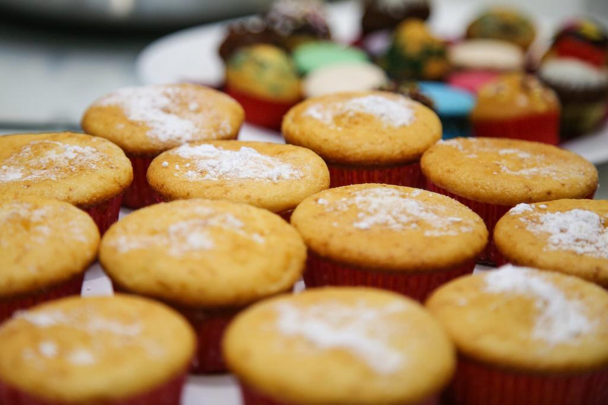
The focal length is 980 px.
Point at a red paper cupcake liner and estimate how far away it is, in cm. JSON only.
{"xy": [379, 278], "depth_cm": 35.9}
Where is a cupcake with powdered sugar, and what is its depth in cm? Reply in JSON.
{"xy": [388, 238], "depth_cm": 36.0}
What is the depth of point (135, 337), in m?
0.301
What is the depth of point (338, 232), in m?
0.364
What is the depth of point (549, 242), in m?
0.368
